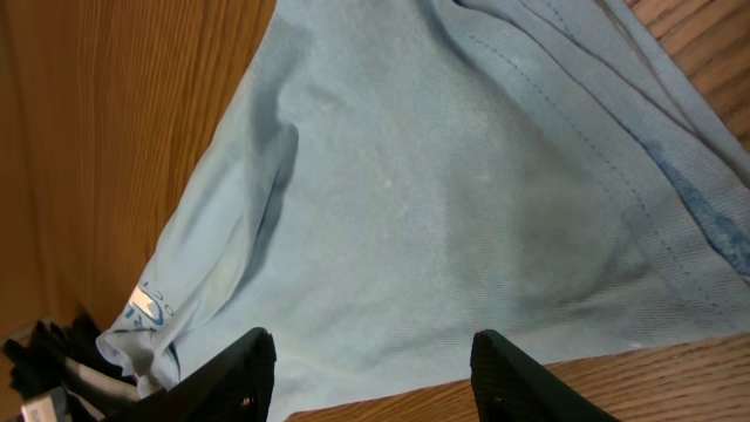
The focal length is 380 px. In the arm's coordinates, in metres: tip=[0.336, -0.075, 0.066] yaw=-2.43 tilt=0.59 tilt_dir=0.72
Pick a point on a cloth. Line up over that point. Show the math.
Cloth: at (472, 174)
Spot straight below the gripper: (477, 230)
Gap right in the image ≈ -0.005 m
Gap up in the image ≈ 0.023 m
Image right, in the arm's axes = (cos(yaw), sin(yaw)) = (cos(-2.43), sin(-2.43)) = (-0.757, -0.653)
Image up, in the arm's axes = (-sin(yaw), cos(yaw)) = (0.653, -0.757)
Move = gap right × image right + gap up × image up = -0.005 × (-0.757, -0.653) + 0.023 × (0.653, -0.757) = (0.019, -0.014) m
Goal = tip + move = (0.336, -0.075) + (0.019, -0.014) = (0.355, -0.089) m
Distance to move = √(0.019² + (-0.014)²) = 0.024 m
Lined up to begin with (within 0.02 m)? 0.024 ≥ 0.02, so no
